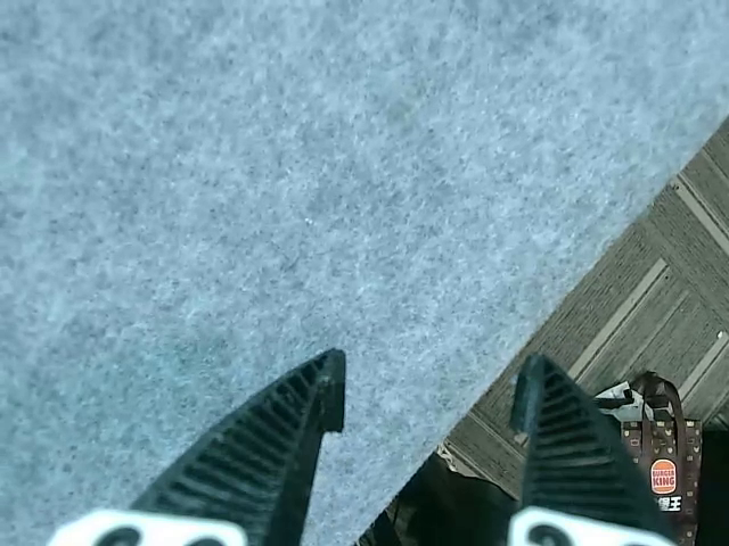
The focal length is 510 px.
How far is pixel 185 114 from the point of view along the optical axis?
0.507 ft

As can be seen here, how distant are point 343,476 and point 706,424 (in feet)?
4.958

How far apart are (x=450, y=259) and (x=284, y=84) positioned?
0.261 ft

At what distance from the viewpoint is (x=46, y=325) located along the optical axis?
15.1cm

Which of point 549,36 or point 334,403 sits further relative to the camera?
point 549,36

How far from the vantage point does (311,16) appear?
16.1 centimetres

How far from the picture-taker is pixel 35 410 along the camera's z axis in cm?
15.2

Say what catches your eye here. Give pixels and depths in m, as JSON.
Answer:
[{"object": "bag", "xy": [655, 445], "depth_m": 1.165}]

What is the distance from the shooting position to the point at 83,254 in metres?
0.152

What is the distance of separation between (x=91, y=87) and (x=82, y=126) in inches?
0.46

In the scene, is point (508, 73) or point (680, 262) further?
point (680, 262)

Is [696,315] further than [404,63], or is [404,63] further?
[696,315]

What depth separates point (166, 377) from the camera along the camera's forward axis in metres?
0.161

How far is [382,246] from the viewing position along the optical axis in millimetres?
174

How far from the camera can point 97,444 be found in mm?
158

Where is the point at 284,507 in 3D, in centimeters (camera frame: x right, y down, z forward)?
(-1.6, 4.0, 8.7)

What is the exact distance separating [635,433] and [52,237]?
1290 mm

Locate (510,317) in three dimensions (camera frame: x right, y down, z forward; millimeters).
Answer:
(49, 16, 190)
